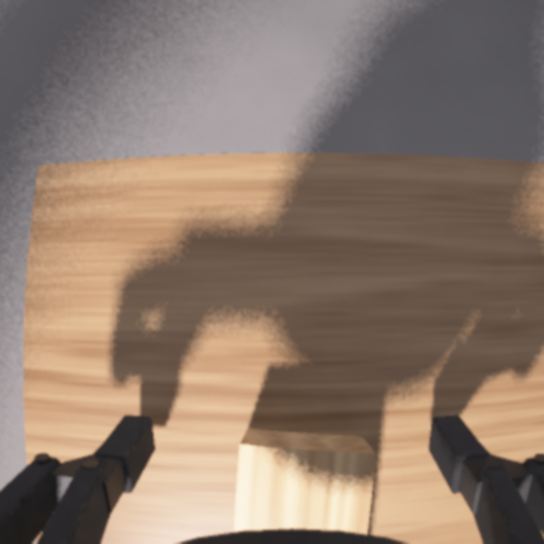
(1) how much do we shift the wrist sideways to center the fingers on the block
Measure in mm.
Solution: 3mm right
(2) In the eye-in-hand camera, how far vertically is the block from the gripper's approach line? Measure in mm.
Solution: 5mm down
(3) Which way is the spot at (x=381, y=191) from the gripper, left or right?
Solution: right
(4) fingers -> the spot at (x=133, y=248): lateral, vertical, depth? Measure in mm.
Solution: 58mm left, 59mm up, 29mm forward
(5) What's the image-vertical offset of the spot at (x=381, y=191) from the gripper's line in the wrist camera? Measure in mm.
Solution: 79mm up
